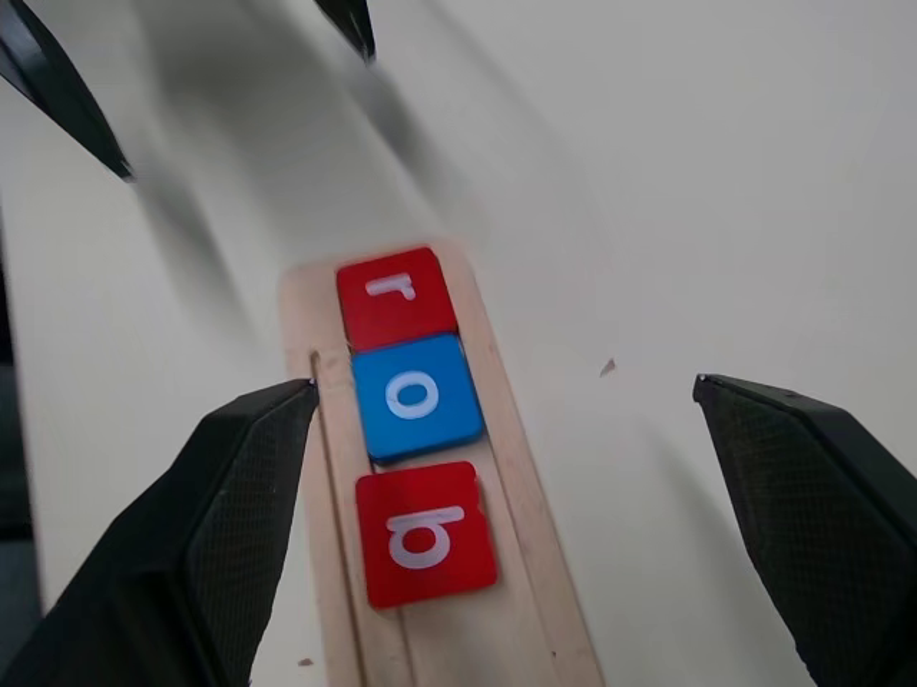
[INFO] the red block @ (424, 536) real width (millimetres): 30
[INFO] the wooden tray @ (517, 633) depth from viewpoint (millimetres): 133
